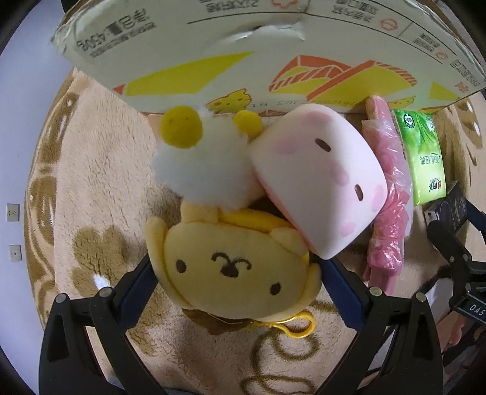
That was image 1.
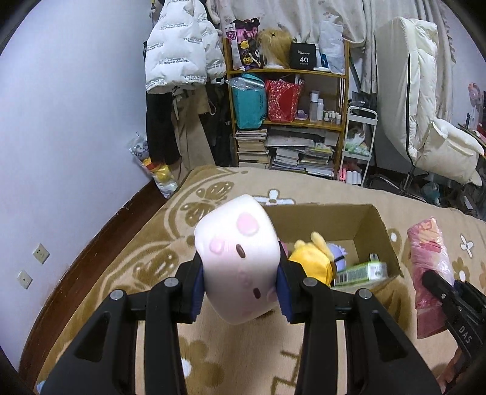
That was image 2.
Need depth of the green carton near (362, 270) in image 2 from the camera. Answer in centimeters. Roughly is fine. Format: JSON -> {"result_cm": 20}
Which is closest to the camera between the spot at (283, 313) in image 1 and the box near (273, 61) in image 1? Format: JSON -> {"result": "box near (273, 61) in image 1"}
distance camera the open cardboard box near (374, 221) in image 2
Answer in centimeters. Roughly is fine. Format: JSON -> {"result_cm": 27}
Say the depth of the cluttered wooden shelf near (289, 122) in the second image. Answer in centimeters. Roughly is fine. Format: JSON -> {"result_cm": 102}
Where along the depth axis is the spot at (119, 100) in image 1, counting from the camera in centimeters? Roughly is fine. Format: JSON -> {"result_cm": 13}
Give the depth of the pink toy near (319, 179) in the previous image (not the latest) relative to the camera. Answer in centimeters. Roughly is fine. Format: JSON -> {"result_cm": 7}
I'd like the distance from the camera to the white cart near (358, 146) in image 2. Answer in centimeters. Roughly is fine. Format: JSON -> {"result_cm": 95}
